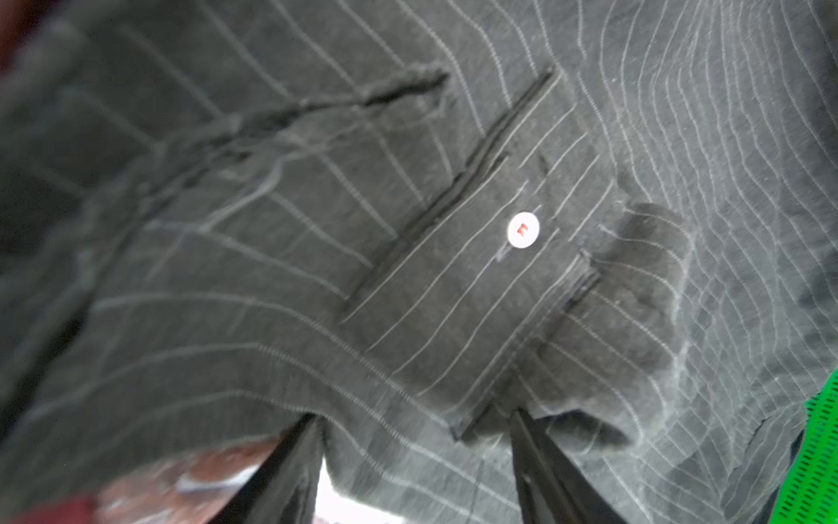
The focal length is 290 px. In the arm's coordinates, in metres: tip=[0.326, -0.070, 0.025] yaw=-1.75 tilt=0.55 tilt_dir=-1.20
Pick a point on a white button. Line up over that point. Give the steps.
White button: at (522, 230)
Where the gripper would land: (401, 411)
Gap right in the image ≈ 0.045 m
Gap up in the image ≈ 0.058 m
Image right, in the arm's axes = (cos(yaw), sin(yaw)) = (cos(-1.75), sin(-1.75)) = (-0.178, -0.984)
Image up, in the arm's axes = (-sin(yaw), cos(yaw)) = (0.984, -0.178)
Move = gap right × image right + gap up × image up = 0.045 × (-0.178, -0.984) + 0.058 × (0.984, -0.178) = (0.049, -0.055) m
New position = tip + move = (0.326, -0.070) + (0.049, -0.055) = (0.375, -0.125) m
Length of the move = √(0.049² + (-0.055)²) = 0.074 m
Lined up already (within 0.02 m)? 0.074 ≥ 0.02, so no
